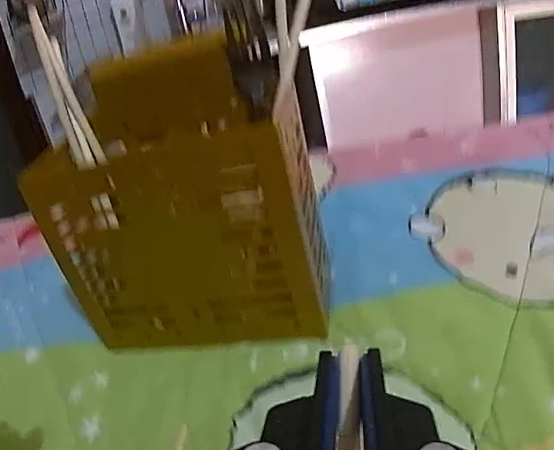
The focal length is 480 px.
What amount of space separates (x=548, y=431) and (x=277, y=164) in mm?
176

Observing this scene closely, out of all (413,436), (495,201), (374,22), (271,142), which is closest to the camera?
(413,436)

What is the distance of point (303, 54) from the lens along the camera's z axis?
1.098 meters

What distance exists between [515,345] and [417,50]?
1167 millimetres

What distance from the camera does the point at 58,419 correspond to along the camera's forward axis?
25.6 cm

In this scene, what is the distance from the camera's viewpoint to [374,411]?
0.092 meters

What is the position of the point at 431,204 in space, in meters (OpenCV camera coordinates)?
(0.113, -0.015, 0.335)

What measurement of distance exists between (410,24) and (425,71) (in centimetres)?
15.2

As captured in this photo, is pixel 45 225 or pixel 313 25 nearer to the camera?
pixel 45 225

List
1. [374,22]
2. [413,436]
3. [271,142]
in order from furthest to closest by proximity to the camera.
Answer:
1. [374,22]
2. [271,142]
3. [413,436]

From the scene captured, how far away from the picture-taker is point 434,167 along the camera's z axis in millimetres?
372

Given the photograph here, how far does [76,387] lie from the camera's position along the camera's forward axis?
10.82 inches

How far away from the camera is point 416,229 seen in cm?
31.8

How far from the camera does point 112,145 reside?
0.301 metres

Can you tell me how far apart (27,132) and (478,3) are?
58.82 inches

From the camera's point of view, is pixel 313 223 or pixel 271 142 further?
pixel 313 223

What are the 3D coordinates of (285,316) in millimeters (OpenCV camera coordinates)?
(4, 51, 264)

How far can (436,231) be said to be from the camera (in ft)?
1.017

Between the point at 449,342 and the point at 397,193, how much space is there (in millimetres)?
149

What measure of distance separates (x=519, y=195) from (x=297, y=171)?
18.2cm

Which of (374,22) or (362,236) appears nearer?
(362,236)

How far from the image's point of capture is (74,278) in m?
0.272

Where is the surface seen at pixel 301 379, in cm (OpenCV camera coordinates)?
(1.2, 8.1, 24.2)
